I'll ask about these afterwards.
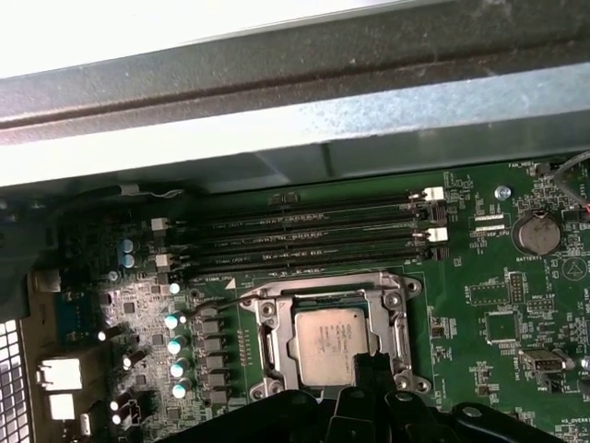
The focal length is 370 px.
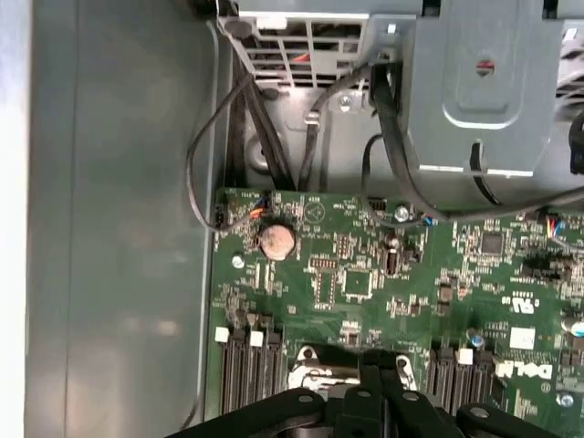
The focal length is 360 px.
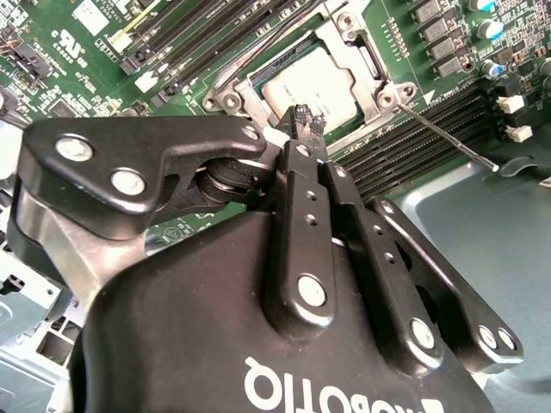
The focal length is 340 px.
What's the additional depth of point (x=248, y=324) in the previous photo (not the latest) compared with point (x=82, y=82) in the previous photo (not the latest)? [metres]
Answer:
0.120 meters
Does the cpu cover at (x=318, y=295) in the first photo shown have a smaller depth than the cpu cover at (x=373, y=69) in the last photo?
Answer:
nope
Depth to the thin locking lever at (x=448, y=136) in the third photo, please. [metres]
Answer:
0.151 meters
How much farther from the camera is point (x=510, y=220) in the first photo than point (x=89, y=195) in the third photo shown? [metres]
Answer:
0.124 meters
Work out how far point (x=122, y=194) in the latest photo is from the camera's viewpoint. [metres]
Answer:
0.074 meters
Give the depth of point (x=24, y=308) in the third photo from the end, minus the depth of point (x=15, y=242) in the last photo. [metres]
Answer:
0.109 meters
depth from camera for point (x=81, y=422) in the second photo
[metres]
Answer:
0.110 meters
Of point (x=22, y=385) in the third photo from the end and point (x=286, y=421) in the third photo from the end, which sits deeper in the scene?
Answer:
point (x=22, y=385) in the third photo from the end
